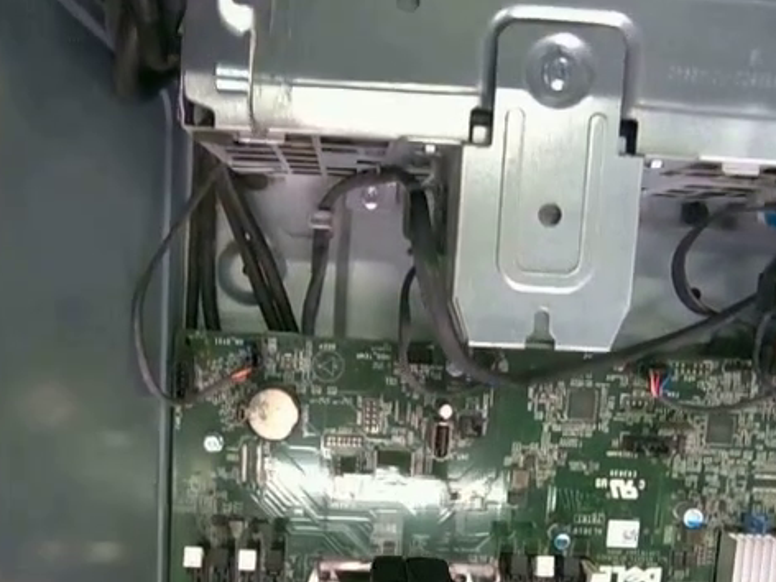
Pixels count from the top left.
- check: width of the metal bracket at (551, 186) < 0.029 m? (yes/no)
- No
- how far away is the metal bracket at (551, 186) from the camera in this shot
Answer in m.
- Approximately 0.172 m
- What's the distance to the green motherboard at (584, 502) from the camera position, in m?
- Approximately 0.269 m
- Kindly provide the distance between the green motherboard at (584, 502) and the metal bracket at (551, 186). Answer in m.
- Approximately 0.151 m
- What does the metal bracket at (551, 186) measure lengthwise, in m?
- Approximately 0.084 m
